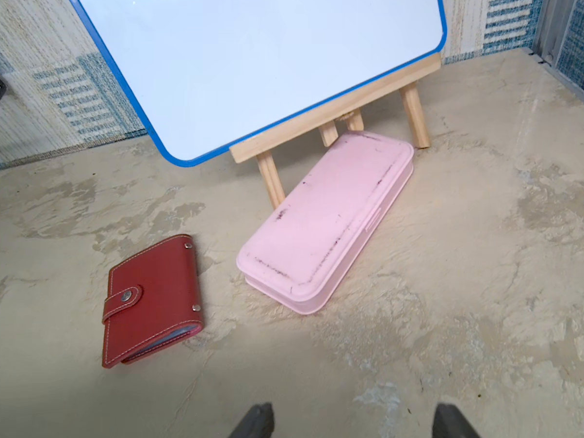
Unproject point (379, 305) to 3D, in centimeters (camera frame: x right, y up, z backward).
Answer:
(7.4, -6.7, -26.2)

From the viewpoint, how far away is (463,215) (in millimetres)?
294

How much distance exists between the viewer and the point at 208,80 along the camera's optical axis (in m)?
0.299

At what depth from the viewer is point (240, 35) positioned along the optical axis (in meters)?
0.294

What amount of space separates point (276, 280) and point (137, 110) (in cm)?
17.0

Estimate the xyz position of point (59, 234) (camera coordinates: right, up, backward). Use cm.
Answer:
(-27.2, -2.0, -45.3)

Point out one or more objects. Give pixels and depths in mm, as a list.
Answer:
- red wallet [152, 298]: 315 mm
- whiteboard [244, 41]: 296 mm

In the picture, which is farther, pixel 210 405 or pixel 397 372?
pixel 210 405

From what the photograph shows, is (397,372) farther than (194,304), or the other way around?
(194,304)

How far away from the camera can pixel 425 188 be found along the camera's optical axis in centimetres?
33.0

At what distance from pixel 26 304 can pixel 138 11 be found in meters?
0.294

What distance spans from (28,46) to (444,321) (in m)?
0.624

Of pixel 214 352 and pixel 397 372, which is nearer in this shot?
pixel 397 372

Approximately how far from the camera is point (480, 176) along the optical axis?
1.048ft

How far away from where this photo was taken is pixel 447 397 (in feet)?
0.664

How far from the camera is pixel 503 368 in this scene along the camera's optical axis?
202 mm

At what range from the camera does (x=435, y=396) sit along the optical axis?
0.206 metres

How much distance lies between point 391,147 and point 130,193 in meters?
0.337
